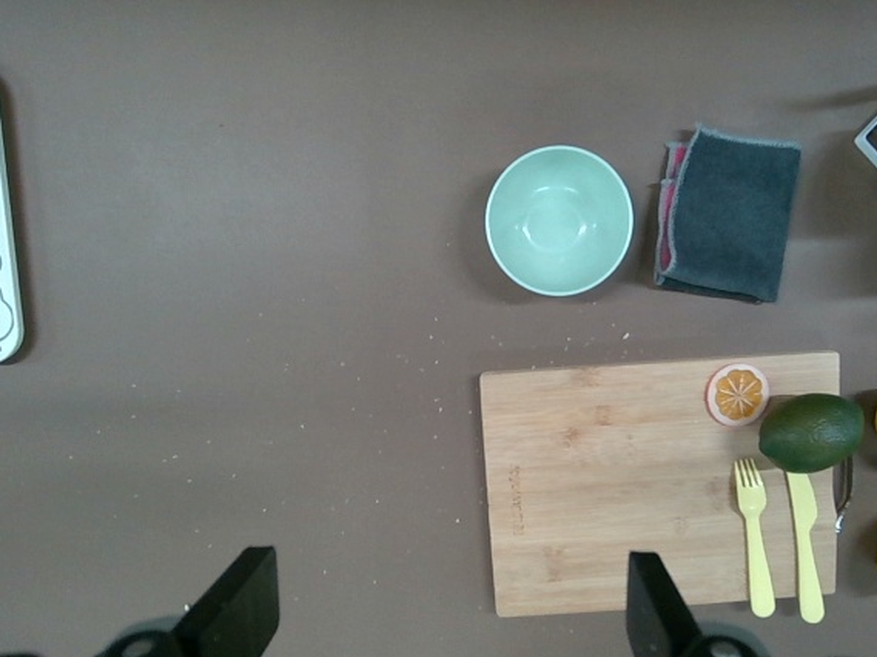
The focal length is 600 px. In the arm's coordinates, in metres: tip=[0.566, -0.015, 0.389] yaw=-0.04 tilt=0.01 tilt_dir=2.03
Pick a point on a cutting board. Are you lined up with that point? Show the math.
Cutting board: at (611, 460)
Going straight down, the gripper lands at: (483, 367)
Error right in the picture ≈ 0.117 m
Error up in the picture ≈ -0.086 m
Picture right, in the arm's axes = (cos(yaw), sin(yaw)) = (cos(-0.04), sin(-0.04)) = (0.999, -0.040)
Picture up, in the arm's axes = (-sin(yaw), cos(yaw)) = (0.040, 0.999)
Move = error right · picture right + error up · picture up = 0.117 · (0.999, -0.040) + (-0.086) · (0.040, 0.999) = (0.113, -0.091) m
Goal = tip + move = (0.566, -0.015) + (0.113, -0.091) = (0.679, -0.106) m
Distance to move = √(0.113² + (-0.091)²) = 0.145 m
Lined up (within 0.02 m)? 0.145 ≥ 0.02, so no
